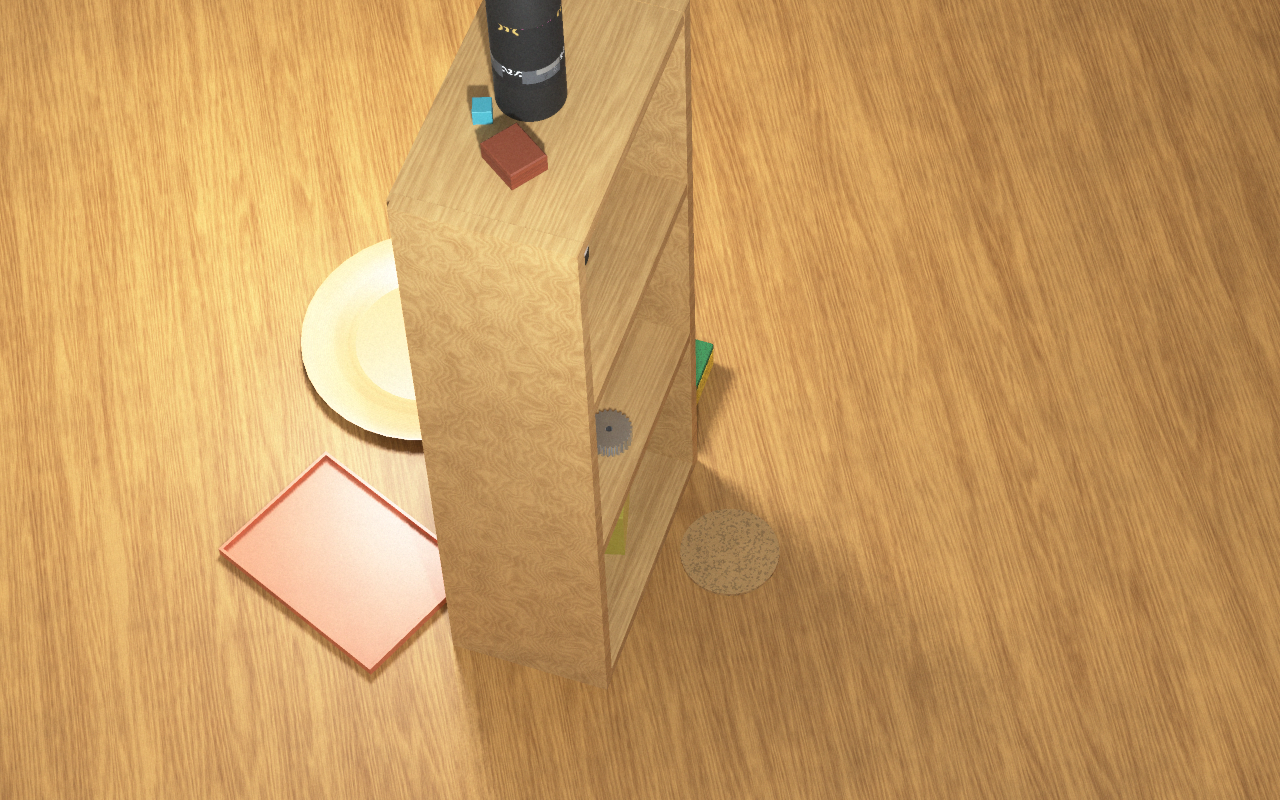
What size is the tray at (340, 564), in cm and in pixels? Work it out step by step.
Real size ≈ 15.7 cm
Endpoints: (299, 617), (391, 501)
Size in the image = √((391 - 299)² + (617 - 501)²) = 148 px
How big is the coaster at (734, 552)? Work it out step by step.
Real size ≈ 9.9 cm
Endpoints: (680, 552), (778, 552)
Size in the image = 778 - 680 = 98 px
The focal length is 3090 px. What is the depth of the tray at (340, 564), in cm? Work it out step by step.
Distance from the camera = focal length × real size / size in the image = 3090 × 15.7 / 148 = 327.8 cm
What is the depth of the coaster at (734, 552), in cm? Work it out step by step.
Distance from the camera = focal length × real size / size in the image = 3090 × 9.9 / 98 = 312.2 cm
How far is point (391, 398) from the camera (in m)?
3.232
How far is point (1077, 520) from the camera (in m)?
3.135
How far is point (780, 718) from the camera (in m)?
3.018
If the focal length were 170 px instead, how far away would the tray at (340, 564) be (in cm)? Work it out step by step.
Distance from the camera = focal length × real size / size in the image = 170 × 15.7 / 148 = 18.0 cm
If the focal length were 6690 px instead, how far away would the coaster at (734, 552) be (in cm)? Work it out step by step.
Distance from the camera = focal length × real size / size in the image = 6690 × 9.9 / 98 = 675.8 cm
